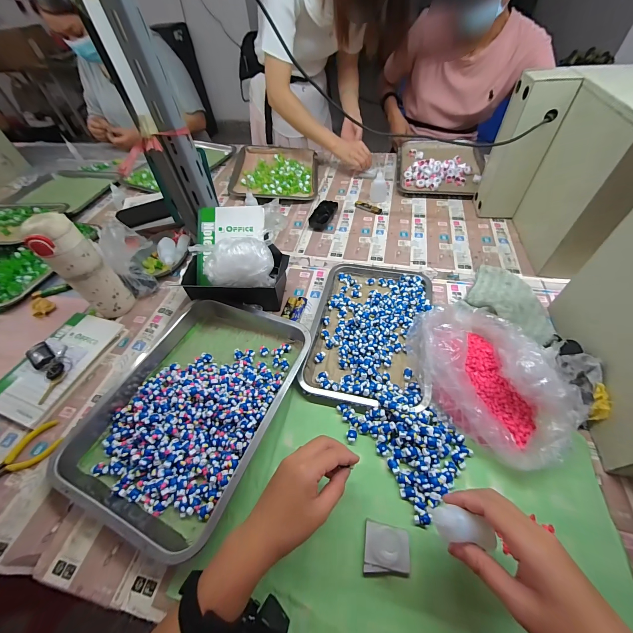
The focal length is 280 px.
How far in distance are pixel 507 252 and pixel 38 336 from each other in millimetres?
1031

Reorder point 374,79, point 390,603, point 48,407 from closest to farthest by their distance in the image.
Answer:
1. point 390,603
2. point 48,407
3. point 374,79

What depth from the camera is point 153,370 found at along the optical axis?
506mm

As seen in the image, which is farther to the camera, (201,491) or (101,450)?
(101,450)

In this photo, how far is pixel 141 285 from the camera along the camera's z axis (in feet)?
1.927

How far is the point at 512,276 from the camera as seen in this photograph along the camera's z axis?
559 mm

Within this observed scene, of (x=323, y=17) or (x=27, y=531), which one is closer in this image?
(x=27, y=531)

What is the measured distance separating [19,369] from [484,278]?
2.948ft

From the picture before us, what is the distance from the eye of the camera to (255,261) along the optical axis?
491 millimetres

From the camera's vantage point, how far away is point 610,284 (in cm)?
40.4

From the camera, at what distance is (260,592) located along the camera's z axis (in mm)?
314

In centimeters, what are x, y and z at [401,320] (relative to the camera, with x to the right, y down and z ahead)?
(15.9, 0.8, 52.5)

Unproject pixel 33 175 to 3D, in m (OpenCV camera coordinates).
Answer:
(-1.156, -0.575, 1.157)

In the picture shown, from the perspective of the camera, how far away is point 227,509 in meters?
0.370

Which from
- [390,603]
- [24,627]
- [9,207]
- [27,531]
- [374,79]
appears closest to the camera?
[390,603]

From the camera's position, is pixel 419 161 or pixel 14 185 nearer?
pixel 419 161

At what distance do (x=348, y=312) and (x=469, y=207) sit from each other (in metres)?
0.486

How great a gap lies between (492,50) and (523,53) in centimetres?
8.3

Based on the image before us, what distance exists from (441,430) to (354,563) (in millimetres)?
190

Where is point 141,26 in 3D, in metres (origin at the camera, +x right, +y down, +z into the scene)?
(-0.244, -0.406, 0.396)

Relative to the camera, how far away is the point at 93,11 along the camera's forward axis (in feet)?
1.194

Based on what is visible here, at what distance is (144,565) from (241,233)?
530 mm

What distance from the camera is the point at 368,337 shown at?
1.607ft
